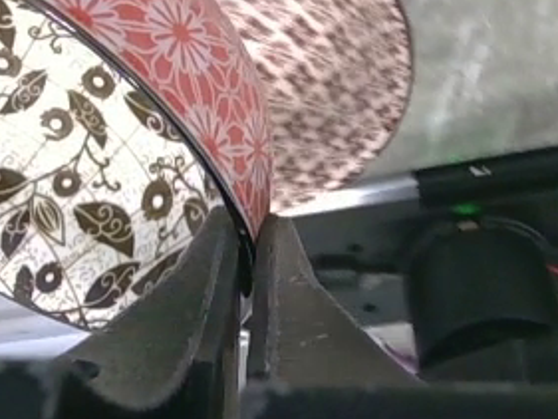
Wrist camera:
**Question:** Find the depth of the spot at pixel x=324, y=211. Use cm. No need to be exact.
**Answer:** 35 centimetres

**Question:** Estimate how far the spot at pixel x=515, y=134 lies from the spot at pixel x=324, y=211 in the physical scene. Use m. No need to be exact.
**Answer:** 0.09 metres

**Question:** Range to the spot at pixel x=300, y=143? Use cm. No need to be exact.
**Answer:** 25 centimetres

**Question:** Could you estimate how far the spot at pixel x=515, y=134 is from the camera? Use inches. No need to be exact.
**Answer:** 13 inches

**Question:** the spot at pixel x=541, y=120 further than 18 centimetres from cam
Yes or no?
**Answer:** Yes

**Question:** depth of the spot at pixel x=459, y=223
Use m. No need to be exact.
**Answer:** 0.34 metres

